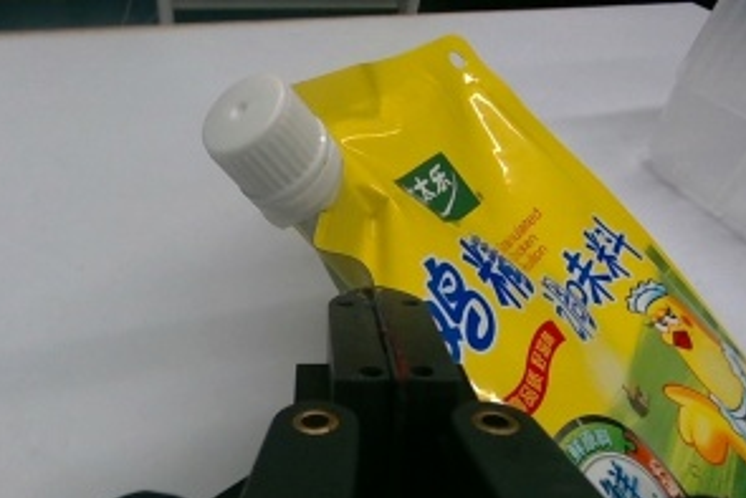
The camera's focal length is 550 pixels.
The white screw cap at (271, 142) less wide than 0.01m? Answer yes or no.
no
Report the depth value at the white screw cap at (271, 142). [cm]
approx. 10.8cm
